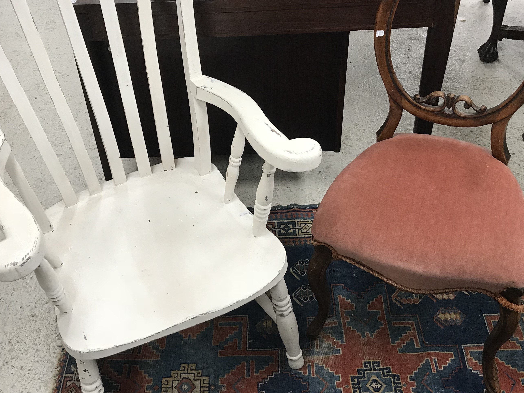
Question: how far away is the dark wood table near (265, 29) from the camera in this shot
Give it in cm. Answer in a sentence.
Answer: From where the picture was taken, the dark wood table near (265, 29) is about 180 cm away.

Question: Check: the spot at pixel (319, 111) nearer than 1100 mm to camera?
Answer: no

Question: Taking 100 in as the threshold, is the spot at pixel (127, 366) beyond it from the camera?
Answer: no

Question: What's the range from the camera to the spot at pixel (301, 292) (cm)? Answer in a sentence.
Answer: The camera sees the spot at pixel (301, 292) at a depth of 193 cm.

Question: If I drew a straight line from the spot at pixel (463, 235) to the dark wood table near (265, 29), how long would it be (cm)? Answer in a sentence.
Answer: The real-world distance between the spot at pixel (463, 235) and the dark wood table near (265, 29) is approximately 60 cm.

